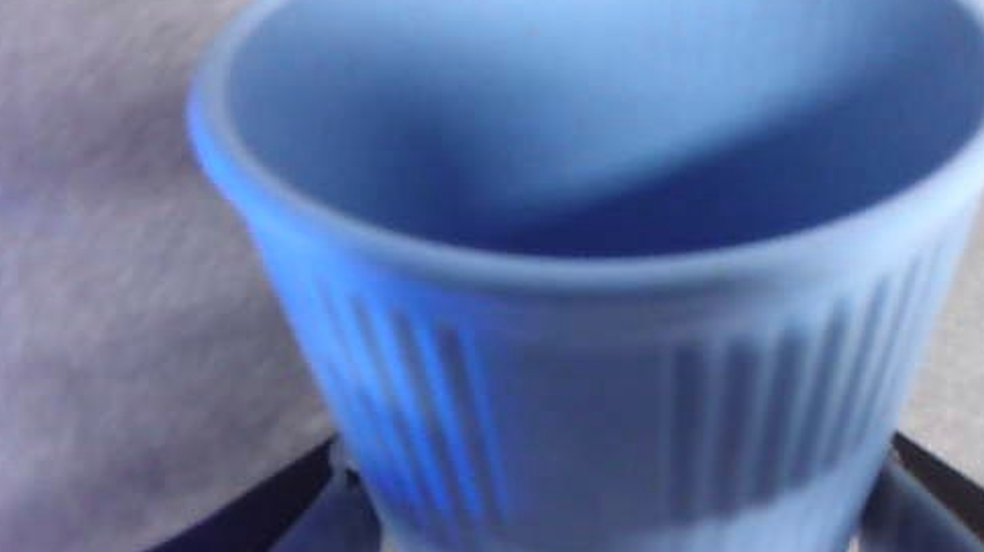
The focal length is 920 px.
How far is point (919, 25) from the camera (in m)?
0.098
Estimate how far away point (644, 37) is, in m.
0.123
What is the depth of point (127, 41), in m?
0.142
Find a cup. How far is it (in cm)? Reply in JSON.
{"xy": [602, 188], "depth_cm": 13.6}
